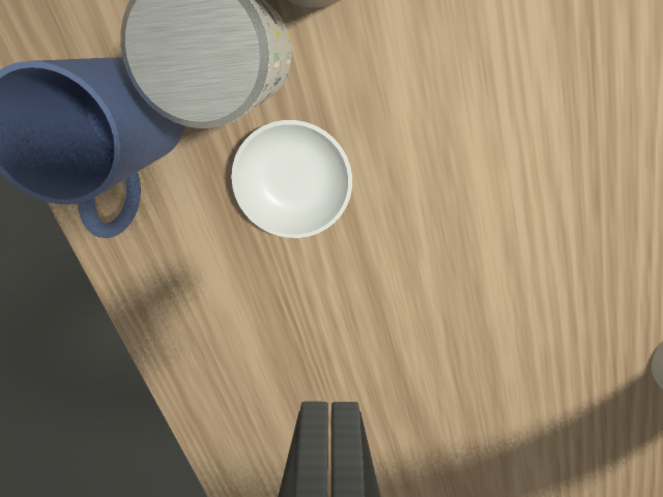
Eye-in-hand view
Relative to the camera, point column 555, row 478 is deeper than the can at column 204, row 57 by 25.6 centimetres.
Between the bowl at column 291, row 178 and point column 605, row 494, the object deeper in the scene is point column 605, row 494.
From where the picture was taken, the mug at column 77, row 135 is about 32.7 centimetres away.
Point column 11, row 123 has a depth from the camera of 26.6 centimetres.
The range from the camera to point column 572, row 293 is 39.5 centimetres.
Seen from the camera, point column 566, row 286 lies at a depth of 39.3 centimetres.
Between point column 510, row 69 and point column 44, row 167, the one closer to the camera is point column 44, row 167.
